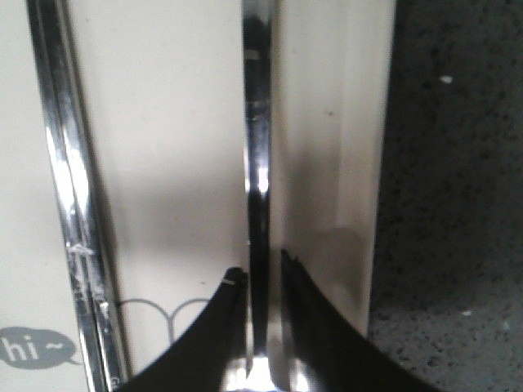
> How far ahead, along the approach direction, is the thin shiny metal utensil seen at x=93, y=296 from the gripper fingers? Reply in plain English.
Still 0.014 metres.
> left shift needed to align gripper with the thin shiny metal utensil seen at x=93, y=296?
Yep
